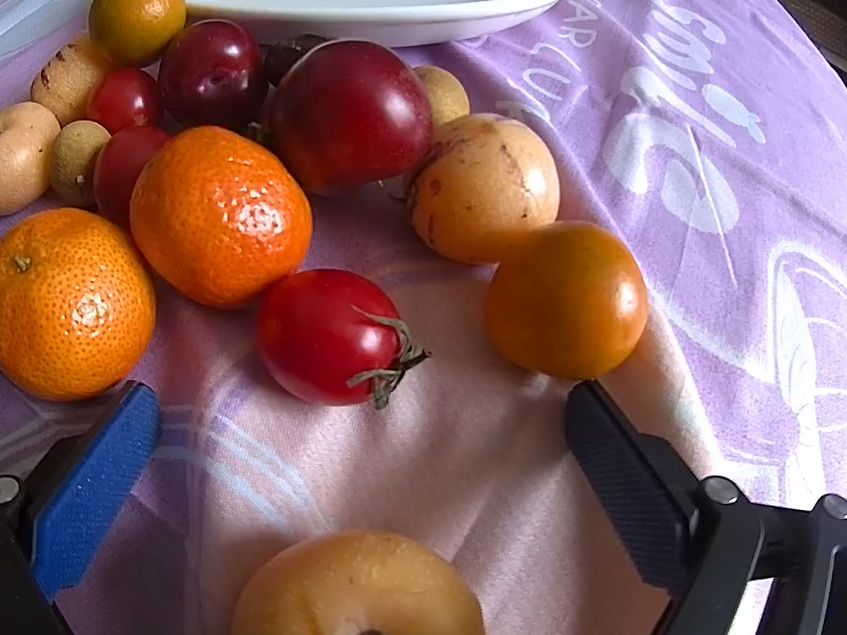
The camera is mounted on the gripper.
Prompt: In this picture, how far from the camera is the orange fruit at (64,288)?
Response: I'd say 3.6 inches.

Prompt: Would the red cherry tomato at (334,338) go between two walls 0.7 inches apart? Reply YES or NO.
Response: NO

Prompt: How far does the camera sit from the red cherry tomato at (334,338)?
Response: 3.9 inches or so.

